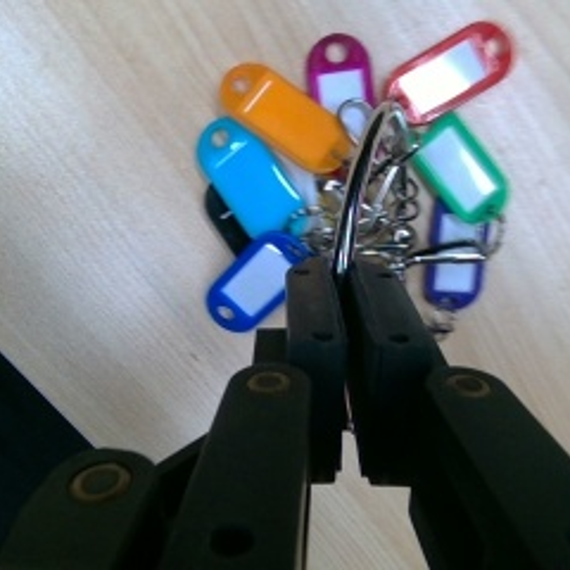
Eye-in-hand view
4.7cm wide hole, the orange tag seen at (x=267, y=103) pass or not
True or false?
True.
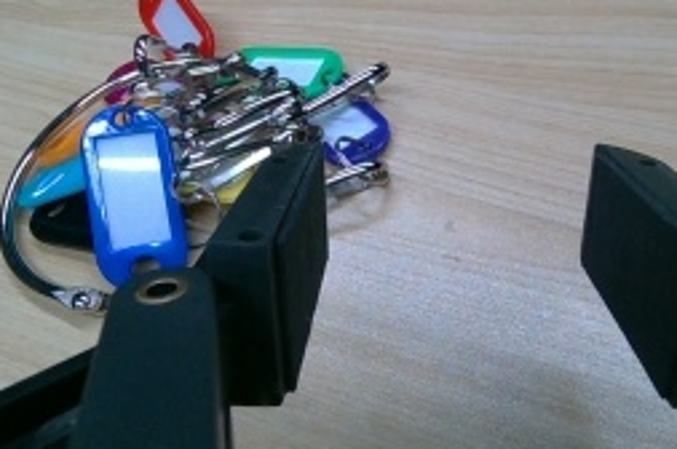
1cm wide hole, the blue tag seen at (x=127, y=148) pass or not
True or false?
False.
